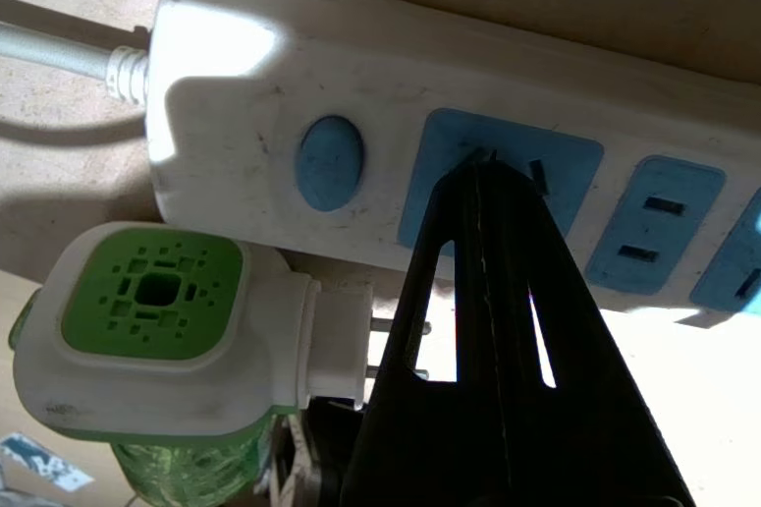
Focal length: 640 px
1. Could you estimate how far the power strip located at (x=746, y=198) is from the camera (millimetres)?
Maybe 127 mm.
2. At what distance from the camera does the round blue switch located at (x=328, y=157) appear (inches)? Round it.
It's 5 in away.
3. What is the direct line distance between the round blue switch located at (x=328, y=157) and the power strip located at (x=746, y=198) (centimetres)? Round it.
Straight line: 8 cm.
